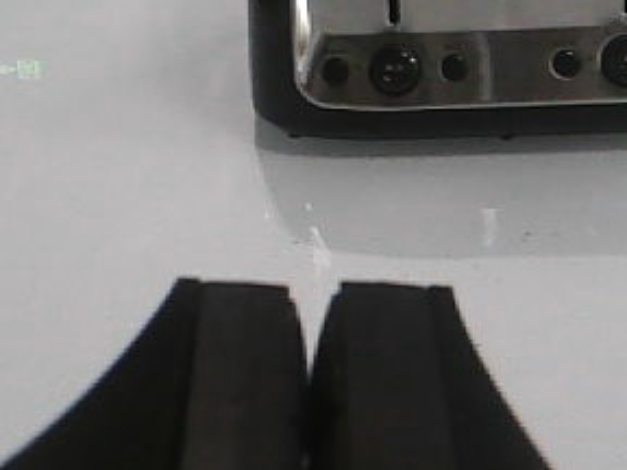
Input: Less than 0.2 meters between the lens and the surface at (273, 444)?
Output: Yes.
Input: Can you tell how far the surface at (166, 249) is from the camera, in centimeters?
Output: Maybe 49.2 centimeters.
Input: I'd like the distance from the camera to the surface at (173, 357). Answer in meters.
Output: 0.101 meters or so.
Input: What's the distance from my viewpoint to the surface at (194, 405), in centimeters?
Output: That's 9.4 centimeters.
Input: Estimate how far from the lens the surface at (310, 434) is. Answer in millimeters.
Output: Looks like 94 millimeters.
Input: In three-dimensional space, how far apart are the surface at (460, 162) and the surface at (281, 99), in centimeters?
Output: Roughly 9.8 centimeters in a straight line.
